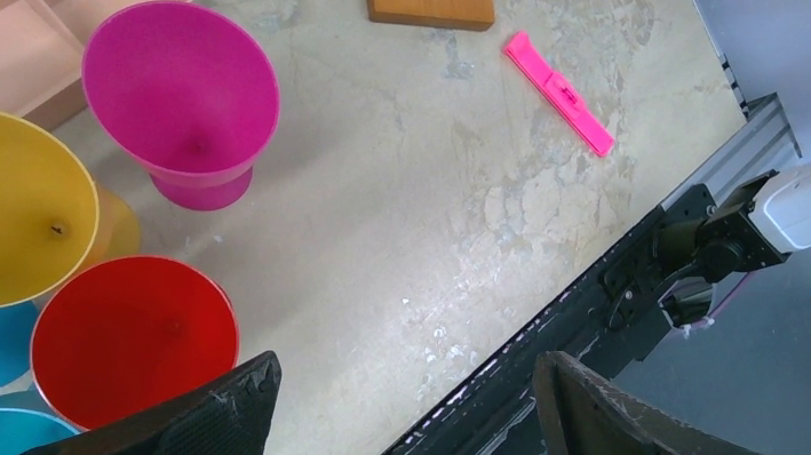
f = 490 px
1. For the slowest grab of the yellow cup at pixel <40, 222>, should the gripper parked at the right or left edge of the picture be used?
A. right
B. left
A. right
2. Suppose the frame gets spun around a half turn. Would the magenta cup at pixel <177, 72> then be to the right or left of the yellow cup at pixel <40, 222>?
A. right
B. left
B. left
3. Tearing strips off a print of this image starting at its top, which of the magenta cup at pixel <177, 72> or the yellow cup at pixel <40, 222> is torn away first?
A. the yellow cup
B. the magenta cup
B. the magenta cup
